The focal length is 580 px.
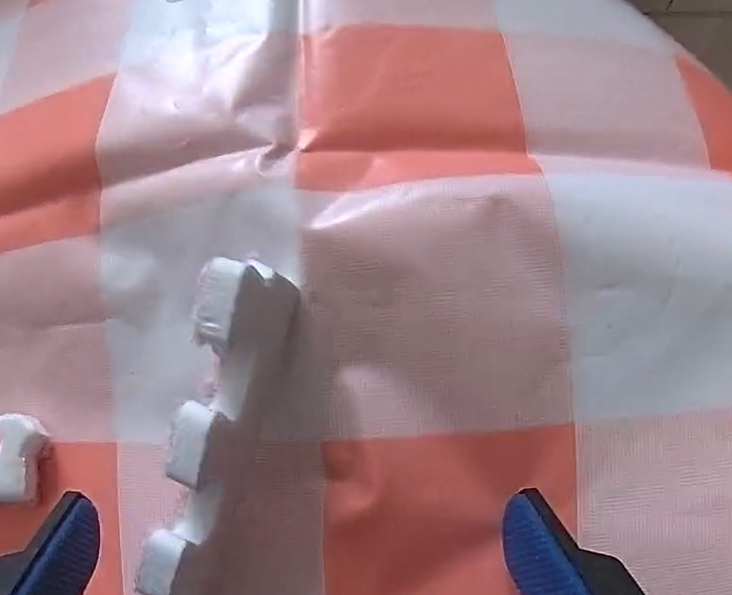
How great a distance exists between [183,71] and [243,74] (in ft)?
0.064

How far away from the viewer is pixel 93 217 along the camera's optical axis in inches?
5.68

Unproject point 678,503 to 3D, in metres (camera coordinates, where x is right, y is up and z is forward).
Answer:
(0.069, -0.043, 0.108)

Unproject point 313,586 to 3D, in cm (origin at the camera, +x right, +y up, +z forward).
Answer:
(-1.1, -6.5, 11.9)

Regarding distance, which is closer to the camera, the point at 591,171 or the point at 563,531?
the point at 563,531

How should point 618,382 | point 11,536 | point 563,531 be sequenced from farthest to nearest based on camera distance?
point 11,536 → point 618,382 → point 563,531

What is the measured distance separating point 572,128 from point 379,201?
56 mm

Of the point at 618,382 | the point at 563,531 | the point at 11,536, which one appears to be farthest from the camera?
the point at 11,536

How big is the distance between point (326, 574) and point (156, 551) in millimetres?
39

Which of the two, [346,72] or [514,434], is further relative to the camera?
[346,72]

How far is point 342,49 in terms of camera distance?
0.483 feet

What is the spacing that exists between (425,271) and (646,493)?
68mm

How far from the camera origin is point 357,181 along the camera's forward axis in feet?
0.428

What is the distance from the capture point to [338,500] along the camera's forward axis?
0.122 m

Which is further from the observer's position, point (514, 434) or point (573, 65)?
point (573, 65)

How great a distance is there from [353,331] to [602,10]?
130 millimetres

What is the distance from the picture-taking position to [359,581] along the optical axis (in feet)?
0.385

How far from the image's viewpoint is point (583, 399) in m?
0.117

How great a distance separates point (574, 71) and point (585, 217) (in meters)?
0.051

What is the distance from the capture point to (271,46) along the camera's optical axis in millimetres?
149

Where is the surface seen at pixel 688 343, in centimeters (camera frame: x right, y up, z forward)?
(7.2, -0.9, 11.5)

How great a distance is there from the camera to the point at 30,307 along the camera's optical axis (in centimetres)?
14.6

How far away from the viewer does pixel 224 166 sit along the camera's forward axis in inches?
5.36
